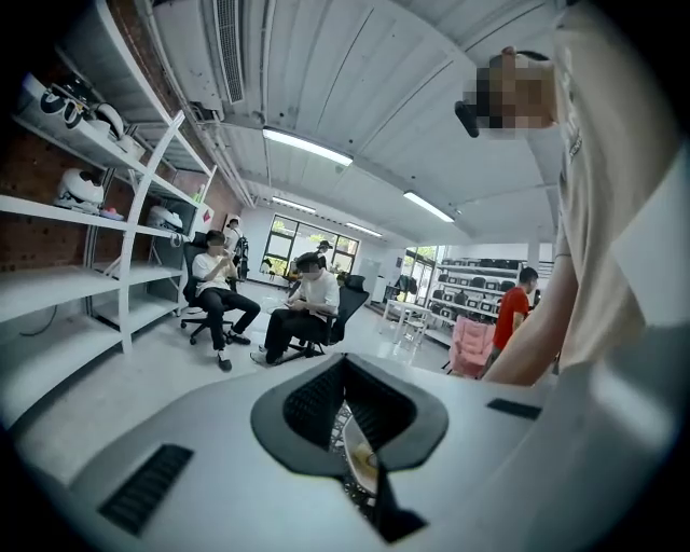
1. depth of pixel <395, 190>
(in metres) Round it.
approximately 2.6 m
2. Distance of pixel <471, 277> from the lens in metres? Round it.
approximately 3.1 m
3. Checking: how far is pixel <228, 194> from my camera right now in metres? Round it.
approximately 3.5 m
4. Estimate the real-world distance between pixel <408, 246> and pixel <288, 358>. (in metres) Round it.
approximately 4.5 m
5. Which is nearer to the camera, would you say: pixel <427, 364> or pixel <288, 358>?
pixel <288, 358>
